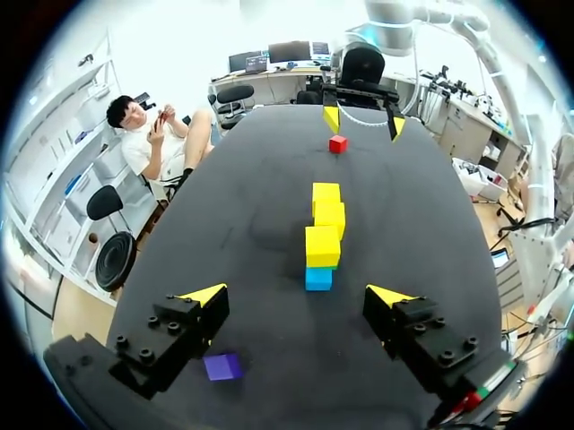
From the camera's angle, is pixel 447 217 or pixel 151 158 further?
pixel 151 158

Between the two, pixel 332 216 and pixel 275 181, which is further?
pixel 275 181

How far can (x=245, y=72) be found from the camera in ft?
6.86

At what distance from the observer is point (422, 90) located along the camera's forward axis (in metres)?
1.64

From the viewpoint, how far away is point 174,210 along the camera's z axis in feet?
1.11

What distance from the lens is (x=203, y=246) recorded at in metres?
0.28

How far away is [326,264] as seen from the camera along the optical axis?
0.18 m

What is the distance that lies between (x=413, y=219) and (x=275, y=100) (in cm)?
300.9

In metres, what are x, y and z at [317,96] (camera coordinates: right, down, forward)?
(0.255, -1.462, 1.894)

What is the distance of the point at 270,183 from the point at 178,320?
1.058ft

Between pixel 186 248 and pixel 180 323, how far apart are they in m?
0.26

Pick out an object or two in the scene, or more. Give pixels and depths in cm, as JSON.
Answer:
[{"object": "purple cube", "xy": [222, 365], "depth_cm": 14.6}]

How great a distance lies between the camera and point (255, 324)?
8.01 inches

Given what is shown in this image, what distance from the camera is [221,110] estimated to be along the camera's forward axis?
6.346ft

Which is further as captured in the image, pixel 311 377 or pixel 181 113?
pixel 181 113

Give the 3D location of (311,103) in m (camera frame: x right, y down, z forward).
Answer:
(0.190, -1.366, 1.924)

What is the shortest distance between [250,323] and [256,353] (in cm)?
4.0

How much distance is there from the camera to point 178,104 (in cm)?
157.8
